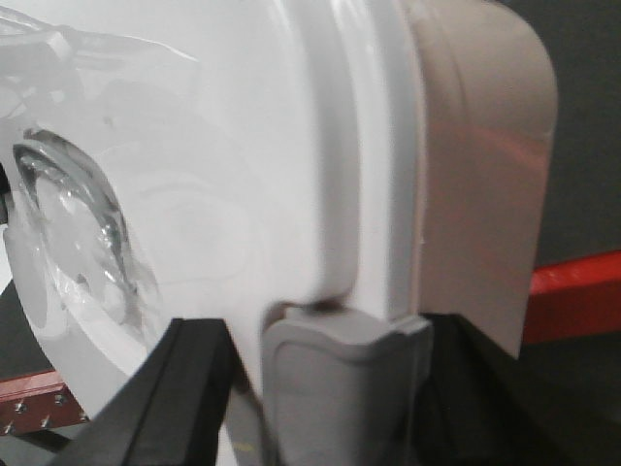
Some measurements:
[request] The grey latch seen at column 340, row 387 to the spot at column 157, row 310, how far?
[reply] Best guess: 0.090m.
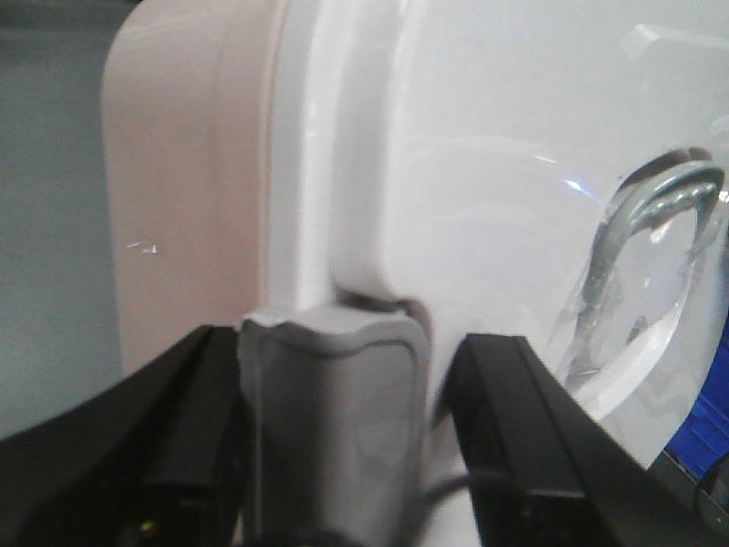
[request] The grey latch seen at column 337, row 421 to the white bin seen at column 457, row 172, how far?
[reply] Best guess: 0.049m.
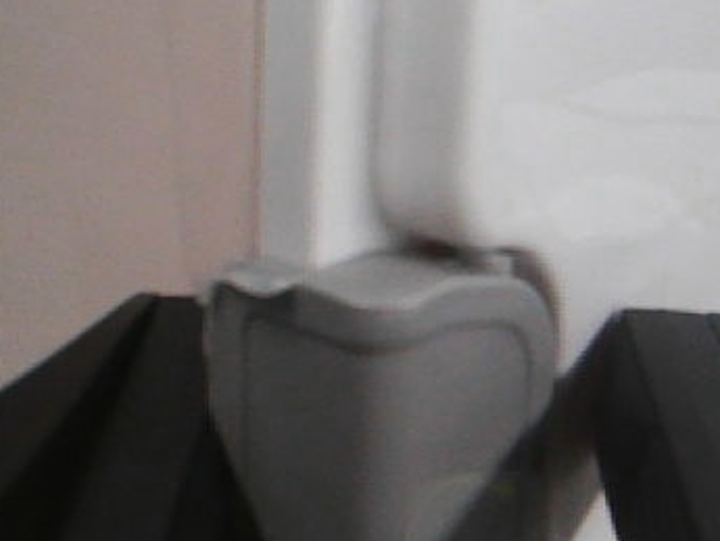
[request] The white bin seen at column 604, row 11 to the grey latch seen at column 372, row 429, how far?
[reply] Best guess: 0.049m.
